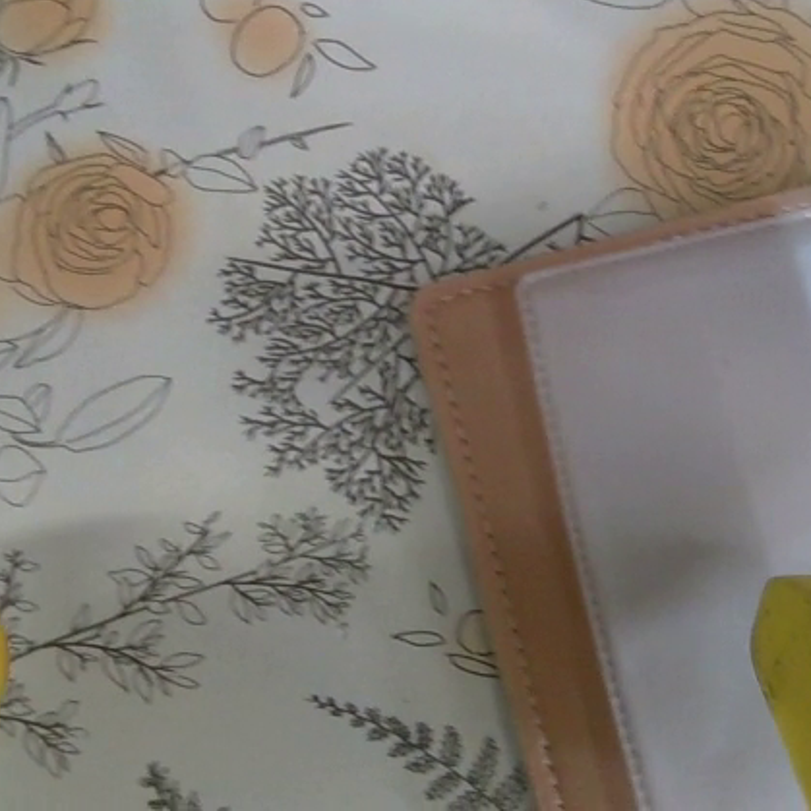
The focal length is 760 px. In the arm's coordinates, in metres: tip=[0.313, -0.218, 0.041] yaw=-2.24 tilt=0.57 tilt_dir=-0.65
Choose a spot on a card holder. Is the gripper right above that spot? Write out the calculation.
Card holder: at (676, 422)
Where the gripper would land: (378, 585)
Gap right in the picture ~ 0.047 m
Gap up in the picture ~ 0.024 m
Picture right, in the arm's axes = (cos(yaw), sin(yaw)) = (cos(-2.24), sin(-2.24)) = (-0.620, -0.784)
Picture up, in the arm's axes = (-sin(yaw), cos(yaw)) = (0.784, -0.620)
Move = gap right * picture right + gap up * picture up = 0.047 * (-0.620, -0.784) + 0.024 * (0.784, -0.620) = (-0.010, -0.052) m
Goal = tip + move = (0.313, -0.218) + (-0.010, -0.052) = (0.303, -0.270) m
Distance to move = sqrt((-0.010)**2 + (-0.052)**2) = 0.053 m
Lined up (within 0.02 m)? 0.053 >= 0.02, so no
